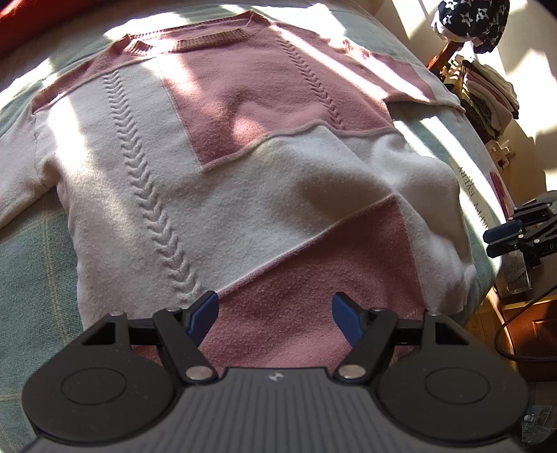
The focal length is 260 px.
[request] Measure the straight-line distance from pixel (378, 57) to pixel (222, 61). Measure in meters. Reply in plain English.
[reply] A straight line from pixel (378, 57) to pixel (222, 61) would be 0.312 m long.
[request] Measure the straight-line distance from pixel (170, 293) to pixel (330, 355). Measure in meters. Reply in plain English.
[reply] A straight line from pixel (170, 293) to pixel (330, 355) would be 0.139 m long.
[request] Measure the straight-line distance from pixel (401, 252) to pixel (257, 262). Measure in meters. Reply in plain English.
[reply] A straight line from pixel (401, 252) to pixel (257, 262) would be 0.131 m long.
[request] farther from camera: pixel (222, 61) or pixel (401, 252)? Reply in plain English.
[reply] Comparing pixel (222, 61) with pixel (401, 252), the object at greater depth is pixel (222, 61).
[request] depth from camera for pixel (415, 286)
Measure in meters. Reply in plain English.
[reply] Looking through the camera, pixel (415, 286) is about 0.218 m away.
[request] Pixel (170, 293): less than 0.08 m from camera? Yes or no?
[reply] no
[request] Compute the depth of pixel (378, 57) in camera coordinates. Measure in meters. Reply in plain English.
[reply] Seen from the camera, pixel (378, 57) lies at a depth of 0.380 m.
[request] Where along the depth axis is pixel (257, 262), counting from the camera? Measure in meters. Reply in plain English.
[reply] Along the camera's viewing axis, pixel (257, 262) is 0.204 m out.
